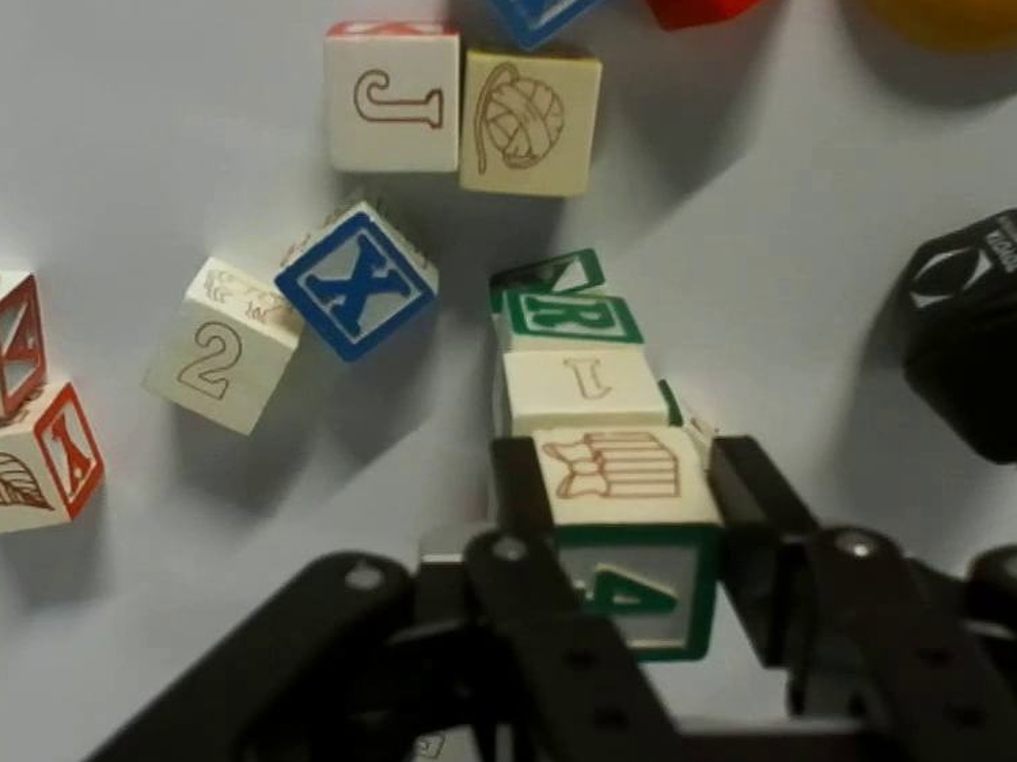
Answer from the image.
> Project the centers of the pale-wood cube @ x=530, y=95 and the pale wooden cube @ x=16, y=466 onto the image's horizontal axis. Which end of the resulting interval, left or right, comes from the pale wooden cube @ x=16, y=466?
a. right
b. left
b.
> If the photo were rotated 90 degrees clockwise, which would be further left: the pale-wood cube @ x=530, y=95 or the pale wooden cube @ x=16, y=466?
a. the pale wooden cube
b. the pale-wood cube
a.
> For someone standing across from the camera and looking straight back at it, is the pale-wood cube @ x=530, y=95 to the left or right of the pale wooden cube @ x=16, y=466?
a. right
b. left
b.
